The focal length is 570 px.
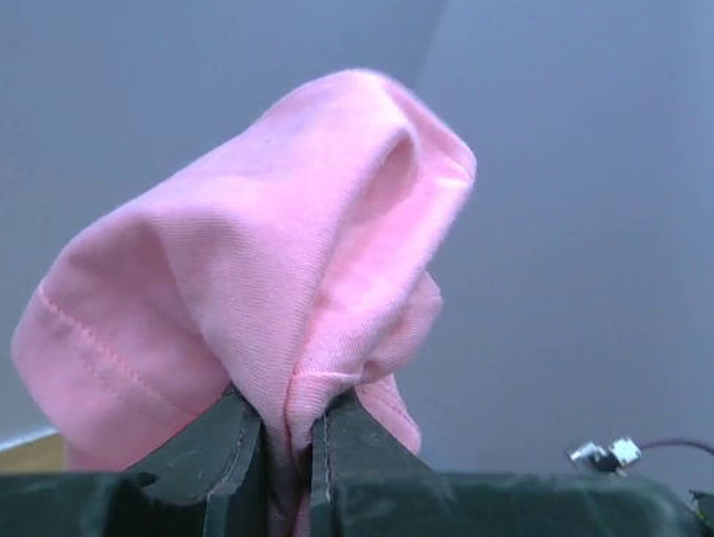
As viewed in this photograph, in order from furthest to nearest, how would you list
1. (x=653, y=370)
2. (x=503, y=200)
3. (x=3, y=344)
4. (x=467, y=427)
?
1. (x=467, y=427)
2. (x=503, y=200)
3. (x=653, y=370)
4. (x=3, y=344)

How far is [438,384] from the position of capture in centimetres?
95.5

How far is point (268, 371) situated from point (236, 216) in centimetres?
3.3

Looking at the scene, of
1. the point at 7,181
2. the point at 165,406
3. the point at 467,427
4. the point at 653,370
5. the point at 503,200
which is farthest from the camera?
the point at 467,427

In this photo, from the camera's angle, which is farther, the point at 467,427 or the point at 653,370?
the point at 467,427

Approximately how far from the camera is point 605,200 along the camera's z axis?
74.6 centimetres

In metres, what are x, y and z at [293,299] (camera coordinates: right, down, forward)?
(-0.012, 0.006, 0.108)

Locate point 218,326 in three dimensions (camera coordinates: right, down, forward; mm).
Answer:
(-28, 12, 112)

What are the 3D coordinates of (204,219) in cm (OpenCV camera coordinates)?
(-3.2, -1.0, 11.7)

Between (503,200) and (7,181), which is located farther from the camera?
(503,200)

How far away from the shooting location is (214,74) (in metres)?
0.64

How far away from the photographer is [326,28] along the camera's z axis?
0.71 meters

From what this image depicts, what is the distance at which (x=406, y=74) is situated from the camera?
85.4 centimetres

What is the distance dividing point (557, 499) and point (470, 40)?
88.0cm

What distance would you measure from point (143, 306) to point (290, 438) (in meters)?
0.05

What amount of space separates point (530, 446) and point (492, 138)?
1.504 feet

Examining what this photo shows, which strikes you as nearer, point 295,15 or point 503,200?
point 295,15

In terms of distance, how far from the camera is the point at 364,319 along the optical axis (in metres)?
0.11

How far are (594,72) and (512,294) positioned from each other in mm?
309

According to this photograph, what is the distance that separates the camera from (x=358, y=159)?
0.408 feet

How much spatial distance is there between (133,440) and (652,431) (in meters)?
0.78

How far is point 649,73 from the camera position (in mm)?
696

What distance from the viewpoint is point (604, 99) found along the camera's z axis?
731 mm
